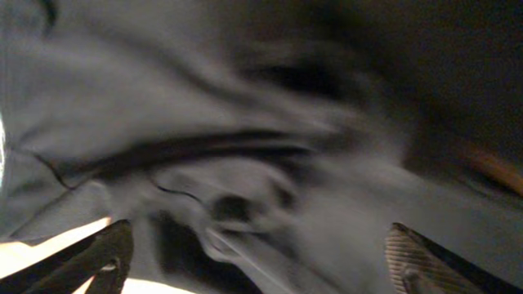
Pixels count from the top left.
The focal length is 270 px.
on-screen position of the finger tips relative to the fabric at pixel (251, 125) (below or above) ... below
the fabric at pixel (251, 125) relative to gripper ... 0.4 cm to the left, then 2.2 cm up, then 6.2 cm forward
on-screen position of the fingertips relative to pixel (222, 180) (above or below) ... below
